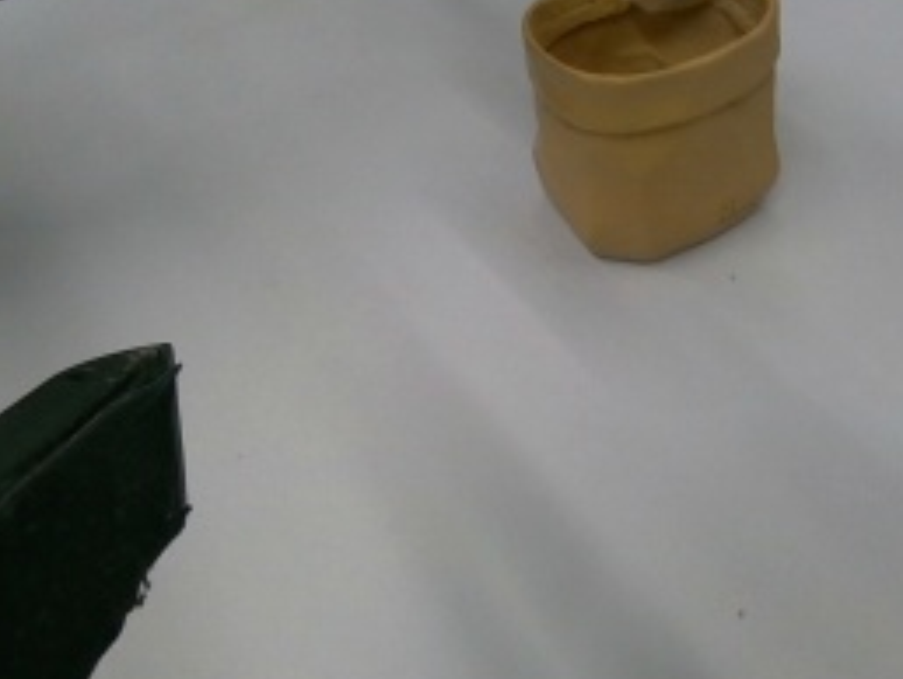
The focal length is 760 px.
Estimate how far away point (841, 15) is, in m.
0.34
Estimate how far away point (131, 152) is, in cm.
36.2
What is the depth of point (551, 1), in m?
0.25
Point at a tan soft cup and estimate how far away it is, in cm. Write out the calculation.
Pixel: (652, 138)
Opposite edges: (540, 112), (771, 112)
Apparent size = 771 - 540 = 231 px
True size ≈ 7.3 cm
Depth = focal length * true size / apparent size = 760 * 7.3 / 231 = 24.0 cm
